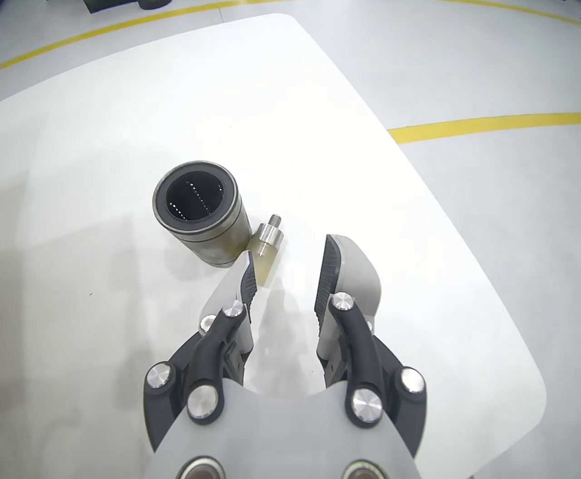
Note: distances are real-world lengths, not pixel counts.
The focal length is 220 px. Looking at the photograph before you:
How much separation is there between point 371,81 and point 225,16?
1.182 m

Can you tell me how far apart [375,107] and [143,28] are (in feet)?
5.652

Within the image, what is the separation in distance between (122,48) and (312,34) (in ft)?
4.167

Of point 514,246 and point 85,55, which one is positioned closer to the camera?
point 514,246

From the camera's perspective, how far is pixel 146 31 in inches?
54.34

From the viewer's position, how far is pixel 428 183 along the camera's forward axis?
39.25 inches

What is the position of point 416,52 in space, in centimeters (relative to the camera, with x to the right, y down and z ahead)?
(84.0, -125.9, 130.3)

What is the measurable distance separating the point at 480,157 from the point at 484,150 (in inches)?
2.39

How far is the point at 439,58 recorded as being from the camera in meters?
1.290

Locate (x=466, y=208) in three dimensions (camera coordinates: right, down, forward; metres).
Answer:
(0.800, -0.166, 0.951)

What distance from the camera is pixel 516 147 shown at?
108.4 cm

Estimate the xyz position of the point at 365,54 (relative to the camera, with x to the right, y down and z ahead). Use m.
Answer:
(0.490, -1.195, 1.280)

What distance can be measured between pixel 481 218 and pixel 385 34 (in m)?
1.391

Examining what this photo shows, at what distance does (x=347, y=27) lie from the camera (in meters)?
1.374

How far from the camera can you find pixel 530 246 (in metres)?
0.885

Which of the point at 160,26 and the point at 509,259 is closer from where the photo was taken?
the point at 509,259

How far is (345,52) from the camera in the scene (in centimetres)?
128.5

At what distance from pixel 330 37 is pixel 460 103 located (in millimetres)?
908

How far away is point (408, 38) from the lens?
1347 mm

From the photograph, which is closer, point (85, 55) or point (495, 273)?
point (495, 273)

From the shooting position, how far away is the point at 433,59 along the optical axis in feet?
4.221
